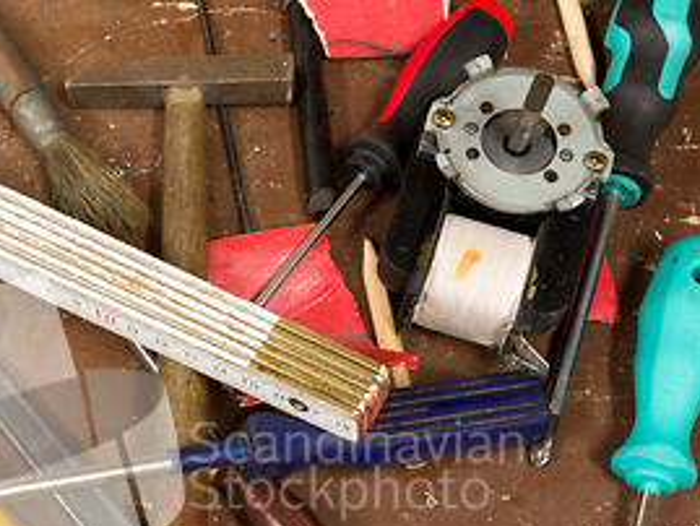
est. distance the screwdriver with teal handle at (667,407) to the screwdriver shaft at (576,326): 44 mm.
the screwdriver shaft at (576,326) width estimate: 7 mm.
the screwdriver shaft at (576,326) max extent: 106 mm.
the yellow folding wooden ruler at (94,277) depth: 491 mm.
